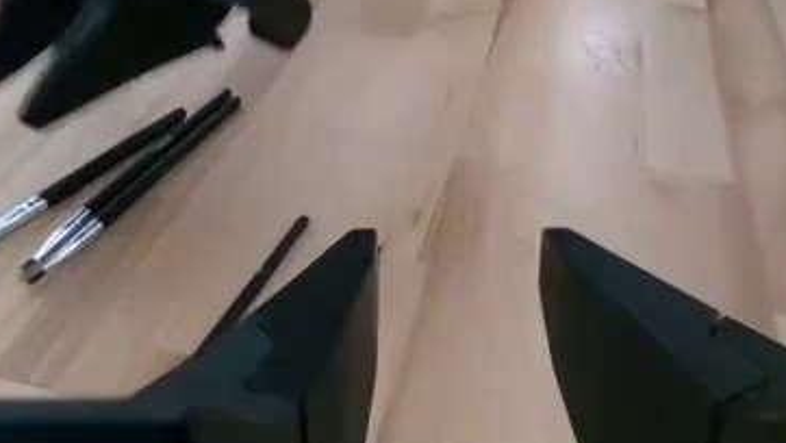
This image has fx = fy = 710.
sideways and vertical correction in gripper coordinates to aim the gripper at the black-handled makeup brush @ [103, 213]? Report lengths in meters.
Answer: left by 0.140 meters / down by 0.077 meters
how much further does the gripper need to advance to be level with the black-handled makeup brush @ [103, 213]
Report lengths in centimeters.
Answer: around 17.9 centimeters
